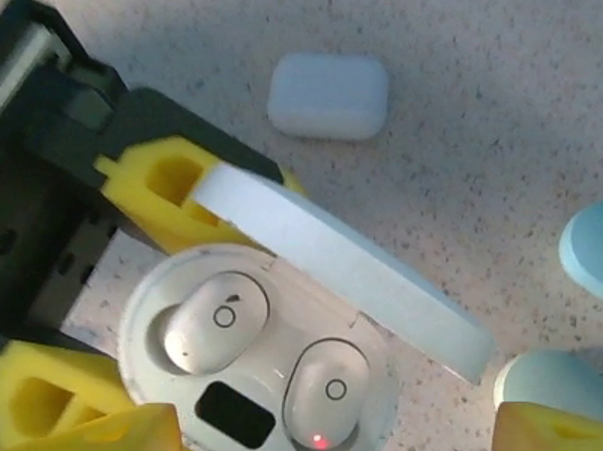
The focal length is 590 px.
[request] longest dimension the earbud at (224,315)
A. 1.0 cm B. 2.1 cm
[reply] B.
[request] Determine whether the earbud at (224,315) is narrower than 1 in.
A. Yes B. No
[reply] A.
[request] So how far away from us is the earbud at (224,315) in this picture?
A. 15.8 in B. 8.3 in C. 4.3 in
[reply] C.
